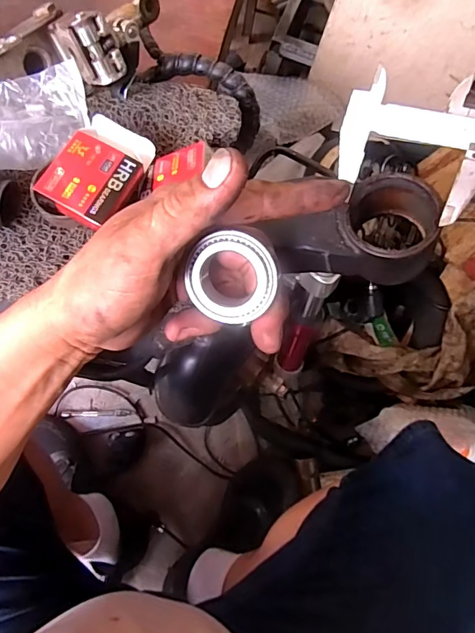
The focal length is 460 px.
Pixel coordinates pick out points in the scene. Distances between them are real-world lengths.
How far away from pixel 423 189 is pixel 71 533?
1.998 ft

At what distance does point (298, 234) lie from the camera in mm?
269

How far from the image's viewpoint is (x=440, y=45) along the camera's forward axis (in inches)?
25.19

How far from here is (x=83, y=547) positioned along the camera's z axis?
65.6 centimetres

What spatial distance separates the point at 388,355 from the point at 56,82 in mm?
605

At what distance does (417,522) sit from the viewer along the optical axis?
18.10 inches

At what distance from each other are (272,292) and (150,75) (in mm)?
271

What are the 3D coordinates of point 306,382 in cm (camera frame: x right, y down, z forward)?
(11.5, 11.0, 86.7)

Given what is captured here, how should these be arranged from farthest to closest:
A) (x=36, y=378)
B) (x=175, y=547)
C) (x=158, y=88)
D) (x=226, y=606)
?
1. (x=175, y=547)
2. (x=226, y=606)
3. (x=158, y=88)
4. (x=36, y=378)

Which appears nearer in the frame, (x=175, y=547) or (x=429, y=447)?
(x=429, y=447)

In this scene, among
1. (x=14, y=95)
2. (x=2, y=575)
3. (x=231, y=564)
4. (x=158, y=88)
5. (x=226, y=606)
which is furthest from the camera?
(x=231, y=564)

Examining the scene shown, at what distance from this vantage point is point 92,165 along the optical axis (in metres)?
0.29

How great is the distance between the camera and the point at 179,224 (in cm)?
19.6

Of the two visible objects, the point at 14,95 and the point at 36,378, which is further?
the point at 14,95

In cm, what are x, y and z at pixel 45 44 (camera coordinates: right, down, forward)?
(-15.8, -22.3, 33.0)

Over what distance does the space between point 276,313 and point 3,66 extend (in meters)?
0.28

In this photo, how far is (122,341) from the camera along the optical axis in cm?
26.6

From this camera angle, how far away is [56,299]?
22.6cm

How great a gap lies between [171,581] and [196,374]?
1.298 feet

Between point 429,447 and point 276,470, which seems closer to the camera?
point 429,447

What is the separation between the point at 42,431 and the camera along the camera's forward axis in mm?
759

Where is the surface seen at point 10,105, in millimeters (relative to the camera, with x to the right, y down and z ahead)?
(-178, -165, 317)

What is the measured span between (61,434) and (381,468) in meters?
0.52
